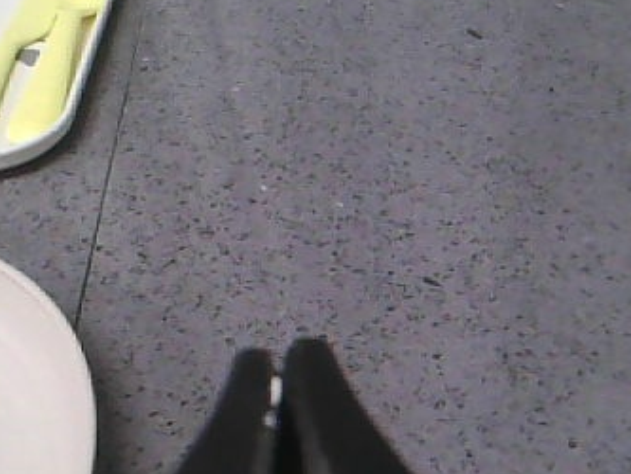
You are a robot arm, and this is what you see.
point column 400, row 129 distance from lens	40.5 centimetres
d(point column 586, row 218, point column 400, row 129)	8.8 centimetres
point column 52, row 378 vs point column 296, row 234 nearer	point column 52, row 378
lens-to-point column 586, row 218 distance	36.1 centimetres
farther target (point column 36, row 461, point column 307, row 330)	point column 307, row 330
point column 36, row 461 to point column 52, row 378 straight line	2.4 centimetres
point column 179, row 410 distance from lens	29.7 centimetres
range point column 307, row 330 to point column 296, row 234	4.9 centimetres
